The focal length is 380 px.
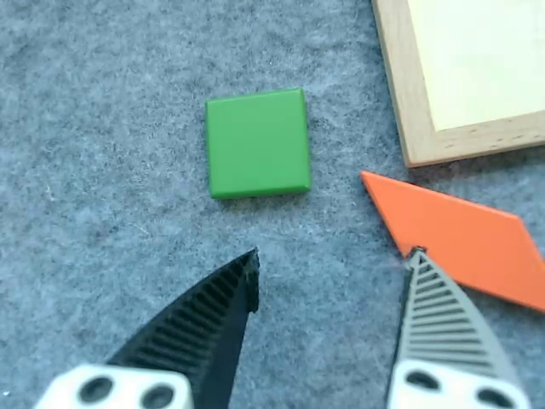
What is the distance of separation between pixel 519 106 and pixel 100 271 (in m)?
0.154

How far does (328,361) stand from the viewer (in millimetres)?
128

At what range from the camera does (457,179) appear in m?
0.128

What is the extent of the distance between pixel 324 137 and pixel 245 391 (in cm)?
9.1

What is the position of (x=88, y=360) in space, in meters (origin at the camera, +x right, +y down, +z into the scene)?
(-0.067, 0.057, 0.140)

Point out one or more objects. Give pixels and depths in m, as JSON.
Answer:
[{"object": "green square", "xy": [257, 142], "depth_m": 0.129}, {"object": "wooden tray", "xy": [399, 93], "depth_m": 0.125}, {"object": "table", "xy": [103, 102], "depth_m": 0.148}, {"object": "orange parallelogram", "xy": [456, 239], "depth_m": 0.118}]

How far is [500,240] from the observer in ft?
0.379

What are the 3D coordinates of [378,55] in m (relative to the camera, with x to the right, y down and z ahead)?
(0.037, -0.052, 0.135)

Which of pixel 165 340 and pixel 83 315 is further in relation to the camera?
pixel 83 315

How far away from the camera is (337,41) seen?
138mm

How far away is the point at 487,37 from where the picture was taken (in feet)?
0.416

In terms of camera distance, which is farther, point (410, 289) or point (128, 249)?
point (128, 249)

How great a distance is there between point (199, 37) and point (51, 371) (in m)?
0.135

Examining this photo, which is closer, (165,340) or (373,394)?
(165,340)

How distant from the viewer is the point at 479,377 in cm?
7.6

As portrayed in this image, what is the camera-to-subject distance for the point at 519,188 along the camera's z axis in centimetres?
12.5

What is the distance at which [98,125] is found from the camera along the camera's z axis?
5.82 inches

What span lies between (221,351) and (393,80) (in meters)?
0.097
